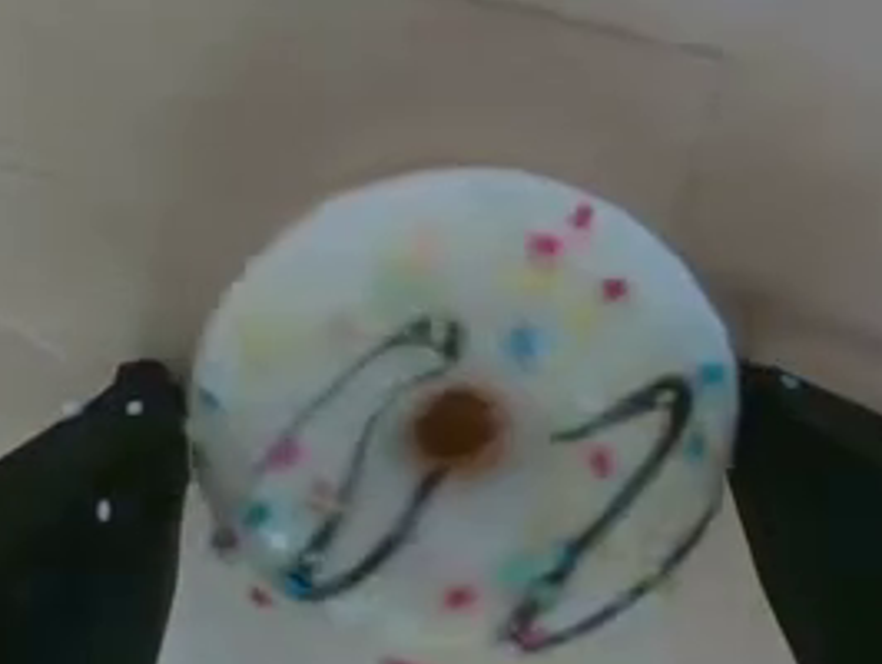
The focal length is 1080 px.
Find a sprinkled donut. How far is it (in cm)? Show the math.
Position in the image: (459, 426)
Edges: (193, 454), (735, 378)
Size in pixels = sqrt((735 - 193)^2 + (454 - 378)^2) = 547 px
Physical size ≈ 4.9 cm
Depth = focal length * physical size / size in pixels = 1080 * 4.9 / 547 = 9.7 cm
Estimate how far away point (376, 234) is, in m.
0.092
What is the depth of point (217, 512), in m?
0.102
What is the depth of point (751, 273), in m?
0.105
